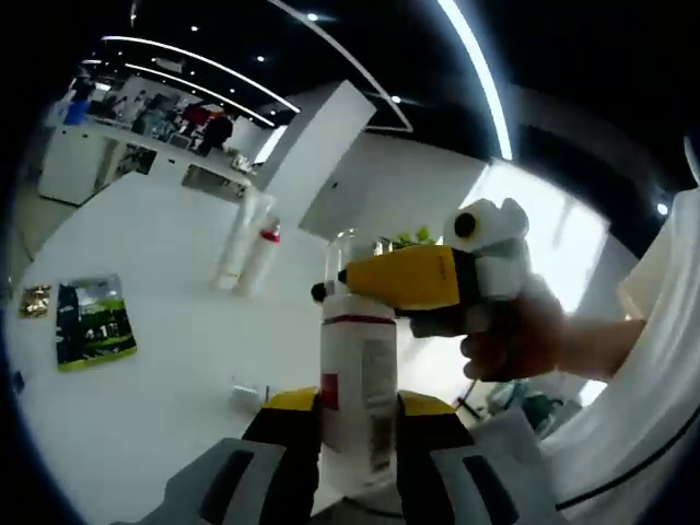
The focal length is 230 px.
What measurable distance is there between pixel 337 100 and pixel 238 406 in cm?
312.6

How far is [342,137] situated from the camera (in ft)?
8.408

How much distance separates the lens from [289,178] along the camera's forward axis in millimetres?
2495

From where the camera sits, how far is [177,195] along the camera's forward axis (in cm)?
61.4

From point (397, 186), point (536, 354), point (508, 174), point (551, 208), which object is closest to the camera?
point (536, 354)

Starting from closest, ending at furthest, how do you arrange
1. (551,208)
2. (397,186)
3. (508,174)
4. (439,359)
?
1. (439,359)
2. (551,208)
3. (508,174)
4. (397,186)

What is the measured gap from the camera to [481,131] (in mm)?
2164

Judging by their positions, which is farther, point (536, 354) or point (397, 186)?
point (397, 186)

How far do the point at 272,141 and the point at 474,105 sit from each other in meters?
4.356

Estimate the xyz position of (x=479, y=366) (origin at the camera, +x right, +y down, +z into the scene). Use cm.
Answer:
(9.6, 6.6, 16.2)

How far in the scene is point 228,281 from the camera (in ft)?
1.202

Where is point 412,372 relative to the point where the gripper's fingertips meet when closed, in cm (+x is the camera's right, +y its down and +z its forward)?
(12.6, 15.6, 38.9)

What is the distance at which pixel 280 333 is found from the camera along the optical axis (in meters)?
0.370

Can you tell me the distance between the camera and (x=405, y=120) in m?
2.655

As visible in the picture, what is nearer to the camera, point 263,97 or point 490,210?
point 490,210

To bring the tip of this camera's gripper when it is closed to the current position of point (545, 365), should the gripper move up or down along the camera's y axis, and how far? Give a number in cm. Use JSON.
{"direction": "down", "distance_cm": 1.9}

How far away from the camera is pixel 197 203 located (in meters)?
0.662

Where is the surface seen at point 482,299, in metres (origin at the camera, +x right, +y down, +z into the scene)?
(0.061, 0.007, 0.105)

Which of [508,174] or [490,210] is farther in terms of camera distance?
[508,174]

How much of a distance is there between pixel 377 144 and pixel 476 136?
1573 mm

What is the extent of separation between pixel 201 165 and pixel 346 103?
1882mm

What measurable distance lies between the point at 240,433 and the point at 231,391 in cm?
5.5

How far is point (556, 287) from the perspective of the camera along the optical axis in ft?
5.887

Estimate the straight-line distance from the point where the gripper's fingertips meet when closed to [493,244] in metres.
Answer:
0.142

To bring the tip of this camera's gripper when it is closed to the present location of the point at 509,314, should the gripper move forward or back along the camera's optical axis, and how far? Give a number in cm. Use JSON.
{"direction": "forward", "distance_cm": 2.4}

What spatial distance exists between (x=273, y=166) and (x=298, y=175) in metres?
0.329

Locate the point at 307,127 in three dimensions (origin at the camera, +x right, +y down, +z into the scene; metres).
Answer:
(-0.626, -1.862, 2.220)
